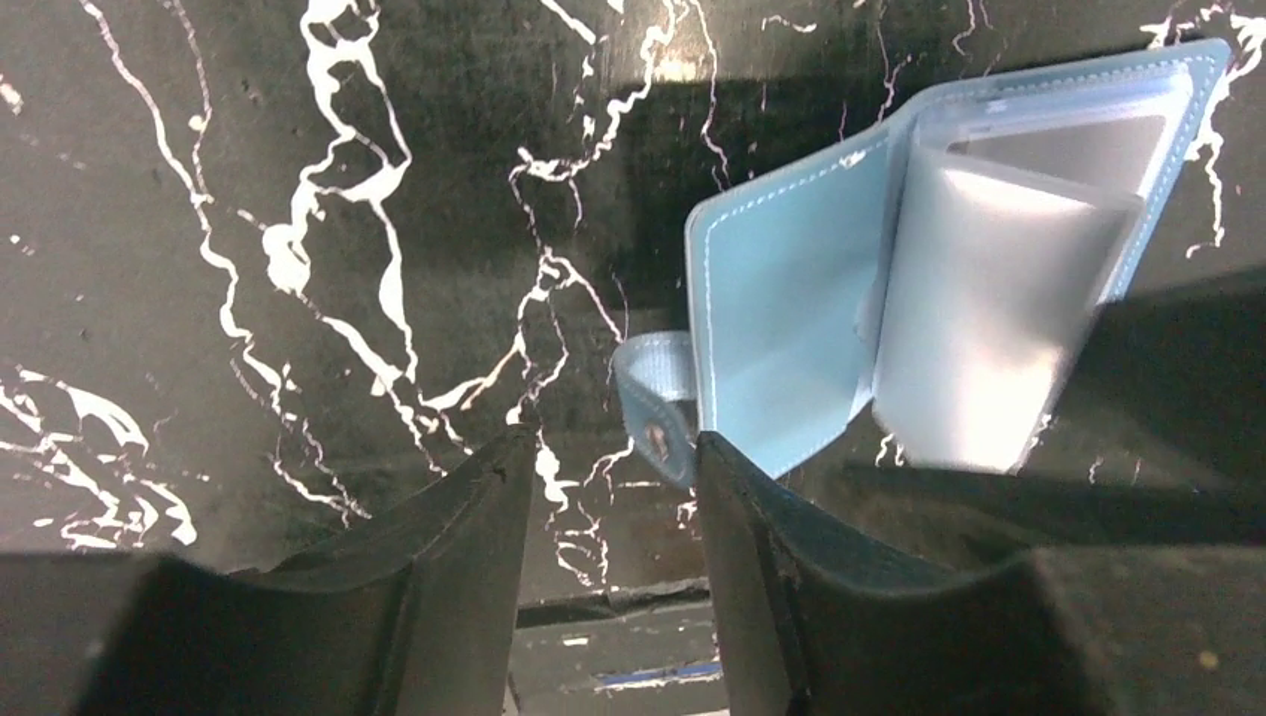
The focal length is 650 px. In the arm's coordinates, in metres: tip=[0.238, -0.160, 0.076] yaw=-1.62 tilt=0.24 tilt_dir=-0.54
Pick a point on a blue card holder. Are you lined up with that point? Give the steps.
Blue card holder: pixel (908, 267)
Where the gripper would land: (591, 304)
Error right in the picture ~ 0.085 m
Error up in the picture ~ 0.019 m
Picture right, in the arm's axes = (cos(yaw), sin(yaw)) = (cos(-1.62), sin(-1.62)) = (-0.049, -0.999)
Picture up, in the arm's axes = (-sin(yaw), cos(yaw)) = (0.999, -0.049)
Move = error right * picture right + error up * picture up = 0.085 * (-0.049, -0.999) + 0.019 * (0.999, -0.049) = (0.015, -0.086) m
Goal = tip + move = (0.238, -0.160) + (0.015, -0.086) = (0.253, -0.246) m
Distance to move = sqrt(0.015**2 + (-0.086)**2) = 0.087 m
Lined up (within 0.02 m)? 0.087 >= 0.02, so no
